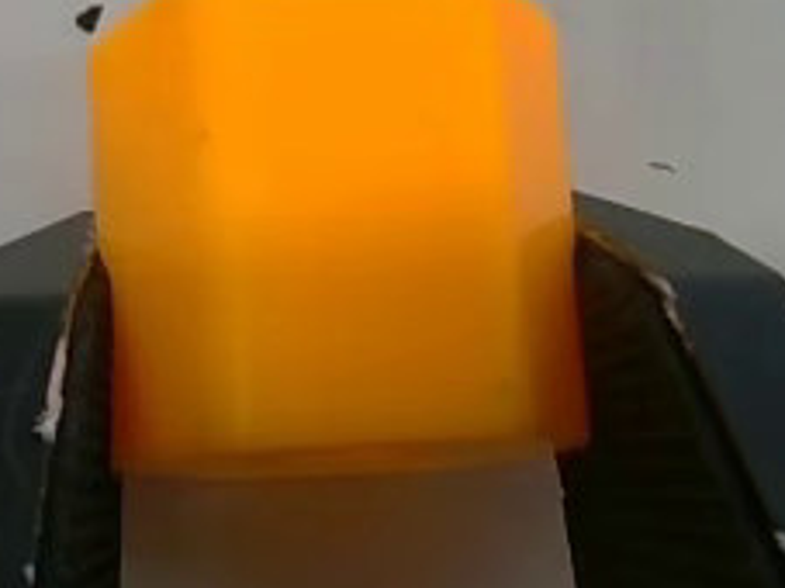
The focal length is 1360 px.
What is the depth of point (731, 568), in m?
0.064
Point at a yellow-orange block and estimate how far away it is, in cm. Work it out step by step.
Location: (323, 122)
Endpoints: (97, 222), (570, 195)
Apparent size = √((570 - 97)² + (222 - 195)²) = 474 px
True size ≈ 3.0 cm
Distance = focal length · true size / apparent size = 1360 · 3.0 / 474 = 8.6 cm
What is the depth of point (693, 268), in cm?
7.6
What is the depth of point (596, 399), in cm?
8.0
